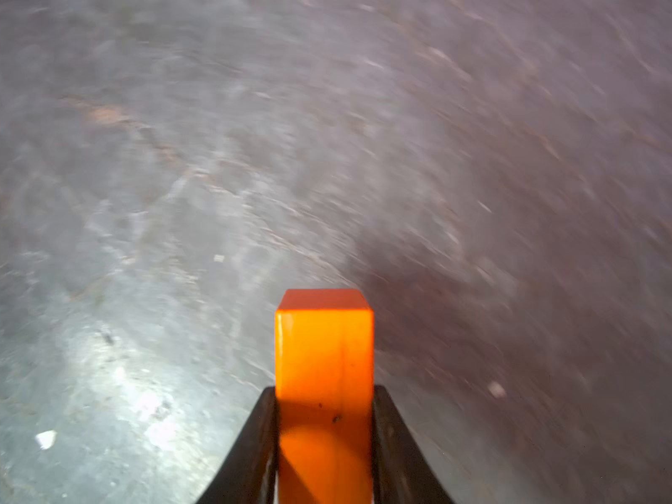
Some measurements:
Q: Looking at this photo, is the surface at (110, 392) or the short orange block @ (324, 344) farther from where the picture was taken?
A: The surface at (110, 392)
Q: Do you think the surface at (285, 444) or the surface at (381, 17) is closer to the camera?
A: The surface at (285, 444)
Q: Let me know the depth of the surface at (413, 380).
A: Approximately 161 mm
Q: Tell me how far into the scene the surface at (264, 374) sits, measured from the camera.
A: Approximately 153 mm
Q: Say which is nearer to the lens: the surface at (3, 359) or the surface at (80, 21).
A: The surface at (3, 359)
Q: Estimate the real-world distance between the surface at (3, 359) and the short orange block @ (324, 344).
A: Approximately 184 mm
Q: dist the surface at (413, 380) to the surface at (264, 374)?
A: Approximately 82 mm
